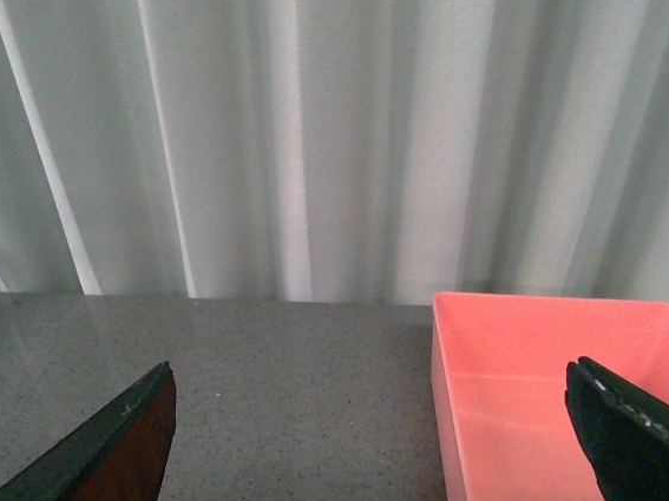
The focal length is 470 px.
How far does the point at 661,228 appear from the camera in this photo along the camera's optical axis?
1.923 feet

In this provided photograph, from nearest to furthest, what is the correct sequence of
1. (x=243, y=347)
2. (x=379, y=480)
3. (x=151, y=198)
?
(x=379, y=480), (x=243, y=347), (x=151, y=198)

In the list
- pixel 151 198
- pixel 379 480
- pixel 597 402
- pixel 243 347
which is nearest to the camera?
pixel 597 402

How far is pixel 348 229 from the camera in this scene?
61.3cm

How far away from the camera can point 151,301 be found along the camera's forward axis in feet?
2.152

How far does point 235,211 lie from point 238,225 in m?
0.021

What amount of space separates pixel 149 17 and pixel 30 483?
1.715 feet

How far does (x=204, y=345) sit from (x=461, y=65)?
1.420 ft

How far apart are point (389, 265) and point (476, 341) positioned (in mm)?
171

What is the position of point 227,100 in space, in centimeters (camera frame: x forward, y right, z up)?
(55.1, -12.6, 17.5)

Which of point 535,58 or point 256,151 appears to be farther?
point 256,151

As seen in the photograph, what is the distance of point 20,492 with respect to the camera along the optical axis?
62 millimetres

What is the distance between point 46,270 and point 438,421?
59.8 centimetres

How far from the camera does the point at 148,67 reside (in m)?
0.515

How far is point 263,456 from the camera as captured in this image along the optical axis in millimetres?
422

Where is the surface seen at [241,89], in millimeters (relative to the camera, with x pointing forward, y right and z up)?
(549, -108, 188)

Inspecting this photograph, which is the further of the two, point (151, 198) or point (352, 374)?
point (151, 198)

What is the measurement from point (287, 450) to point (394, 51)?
1.394 feet

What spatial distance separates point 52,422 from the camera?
456mm

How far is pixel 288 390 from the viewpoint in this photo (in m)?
0.497

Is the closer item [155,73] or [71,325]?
[155,73]

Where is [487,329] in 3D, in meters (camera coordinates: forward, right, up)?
(0.500, 0.163, -0.084)

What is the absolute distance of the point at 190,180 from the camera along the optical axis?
0.575 meters
